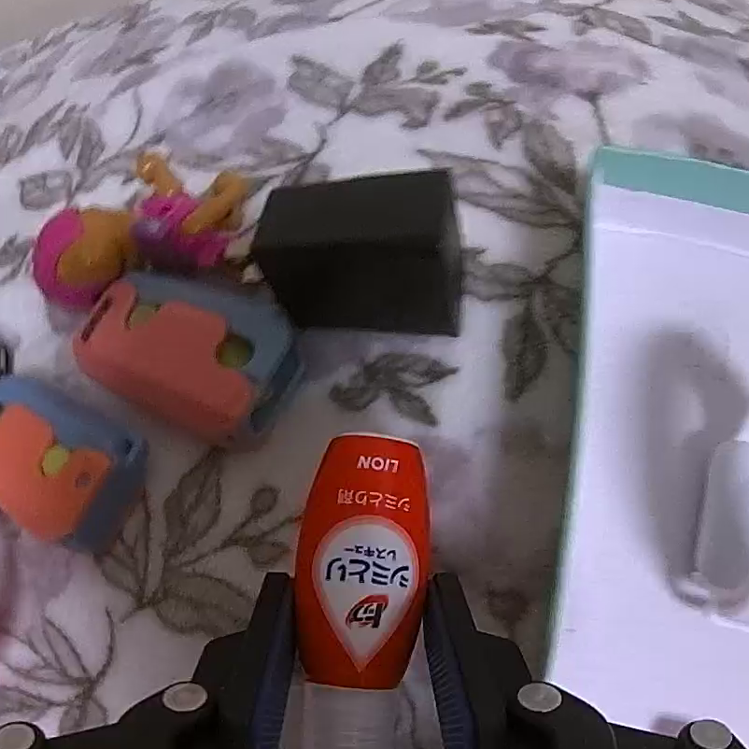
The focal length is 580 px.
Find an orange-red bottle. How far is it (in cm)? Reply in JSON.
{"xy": [367, 520], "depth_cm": 11.3}
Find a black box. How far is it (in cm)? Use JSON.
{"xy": [361, 250], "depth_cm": 13.3}
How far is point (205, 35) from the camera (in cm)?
26.7
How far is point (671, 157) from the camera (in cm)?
13.4
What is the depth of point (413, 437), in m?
0.15
